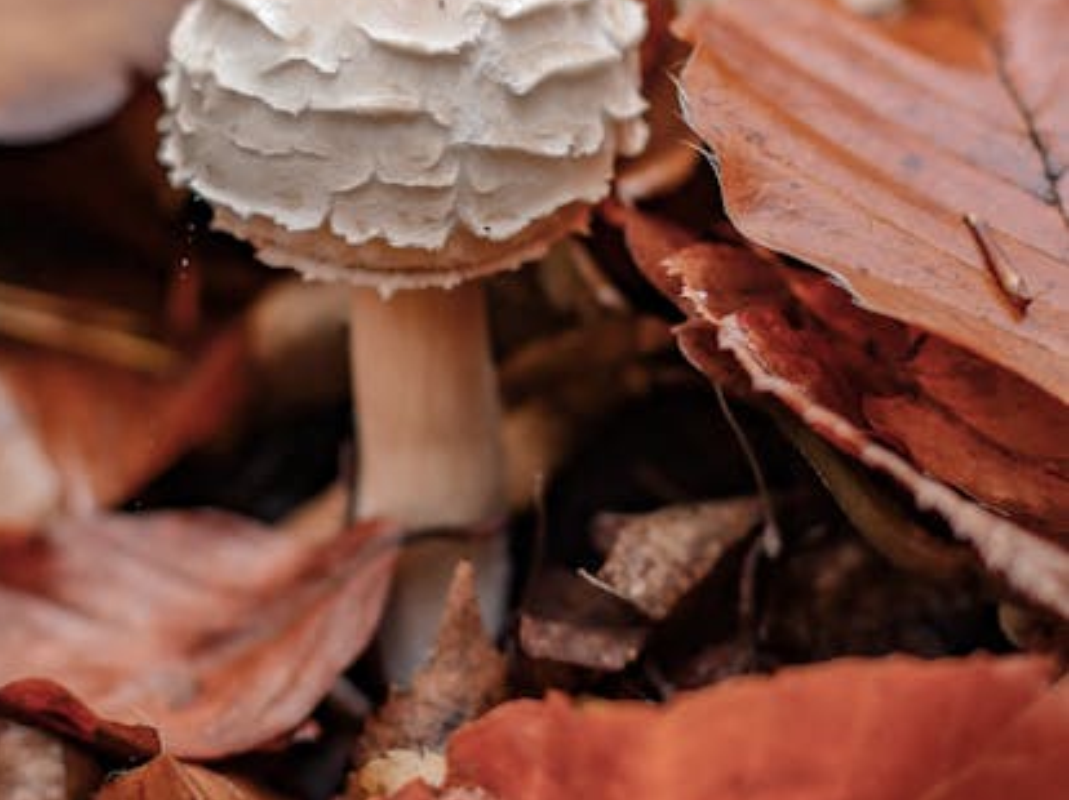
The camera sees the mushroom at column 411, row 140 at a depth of 24.1 cm.
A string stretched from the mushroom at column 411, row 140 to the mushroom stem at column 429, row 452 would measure 4.5 cm.
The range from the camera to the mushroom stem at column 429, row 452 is 27.7 cm.
